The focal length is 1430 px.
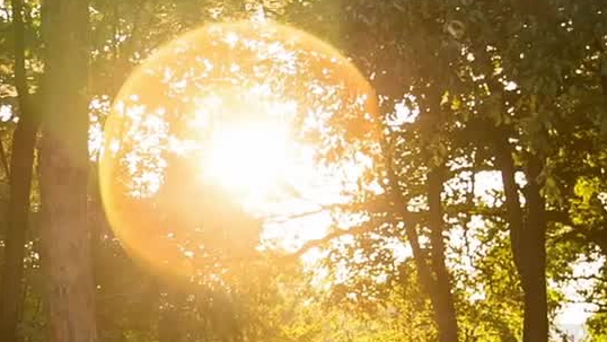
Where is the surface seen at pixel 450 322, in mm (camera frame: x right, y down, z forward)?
(2783, 2855, 26869)

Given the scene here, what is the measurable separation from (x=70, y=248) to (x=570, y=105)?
6175 mm

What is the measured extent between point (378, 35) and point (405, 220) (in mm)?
11046

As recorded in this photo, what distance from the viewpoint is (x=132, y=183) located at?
2826 centimetres

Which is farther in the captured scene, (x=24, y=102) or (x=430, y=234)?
(x=430, y=234)

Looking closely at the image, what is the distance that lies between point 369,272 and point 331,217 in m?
1.62

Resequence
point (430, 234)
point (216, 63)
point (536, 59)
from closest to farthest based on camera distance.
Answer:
point (536, 59) → point (216, 63) → point (430, 234)

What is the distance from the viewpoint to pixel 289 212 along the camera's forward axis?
29.3 m

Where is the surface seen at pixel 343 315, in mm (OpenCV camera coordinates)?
(981, 3531, 34797)

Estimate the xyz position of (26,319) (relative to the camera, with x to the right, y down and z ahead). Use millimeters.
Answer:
(-5166, 2777, 26529)

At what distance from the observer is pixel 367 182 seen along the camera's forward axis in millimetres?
28154

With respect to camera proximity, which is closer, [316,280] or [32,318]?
[32,318]

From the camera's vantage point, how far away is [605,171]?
60.7 ft

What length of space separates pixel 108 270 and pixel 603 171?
1159 cm

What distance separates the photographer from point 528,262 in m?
25.1

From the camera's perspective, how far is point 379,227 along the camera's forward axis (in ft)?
95.8

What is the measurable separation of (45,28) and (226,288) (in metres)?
16.0

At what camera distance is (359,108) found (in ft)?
63.2

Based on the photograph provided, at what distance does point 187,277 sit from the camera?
28.2 meters

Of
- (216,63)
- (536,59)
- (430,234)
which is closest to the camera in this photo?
(536,59)

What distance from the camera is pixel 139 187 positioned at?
92.5ft

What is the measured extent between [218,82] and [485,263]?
11.4m
